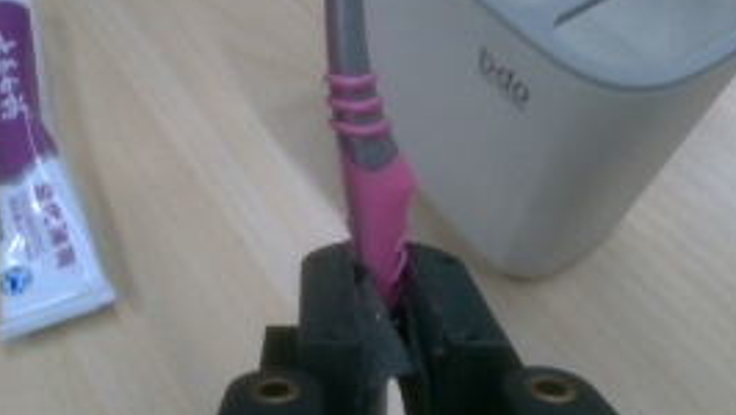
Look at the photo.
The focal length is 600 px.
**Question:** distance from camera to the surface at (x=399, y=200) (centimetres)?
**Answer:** 9.4 cm.

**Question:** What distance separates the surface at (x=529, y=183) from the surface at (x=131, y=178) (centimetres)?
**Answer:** 17.7 cm.

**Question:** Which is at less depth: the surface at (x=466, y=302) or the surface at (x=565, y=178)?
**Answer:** The surface at (x=466, y=302).

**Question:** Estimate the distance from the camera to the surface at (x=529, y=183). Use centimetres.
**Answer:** 20.0 cm.

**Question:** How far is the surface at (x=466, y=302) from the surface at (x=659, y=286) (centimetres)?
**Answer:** 20.0 cm.

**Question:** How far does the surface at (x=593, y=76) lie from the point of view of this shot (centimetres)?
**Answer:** 15.6 cm.

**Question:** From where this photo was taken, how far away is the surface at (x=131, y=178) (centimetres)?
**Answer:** 27.3 cm.

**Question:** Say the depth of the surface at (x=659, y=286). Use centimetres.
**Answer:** 25.3 cm.

